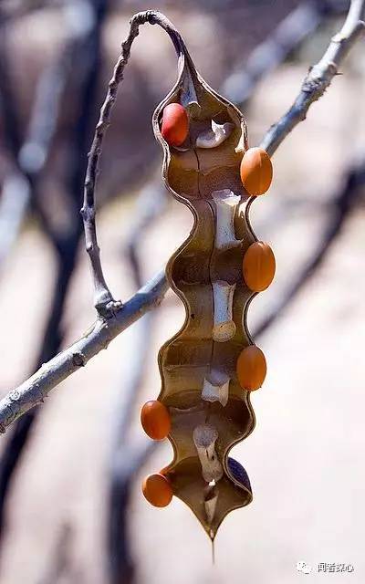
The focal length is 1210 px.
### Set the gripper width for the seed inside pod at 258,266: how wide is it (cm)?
I'd put it at 0.8 centimetres.

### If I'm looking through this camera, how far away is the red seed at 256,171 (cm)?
The red seed at 256,171 sits about 31.4 centimetres away.

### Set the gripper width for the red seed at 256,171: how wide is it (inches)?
I'd estimate 0.3 inches.

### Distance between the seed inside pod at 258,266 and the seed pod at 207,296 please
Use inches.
About 0.7 inches, straight-line.

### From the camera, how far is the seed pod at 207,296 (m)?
0.325 metres from the camera.

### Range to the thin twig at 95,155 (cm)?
Somewhere near 34.8 centimetres.

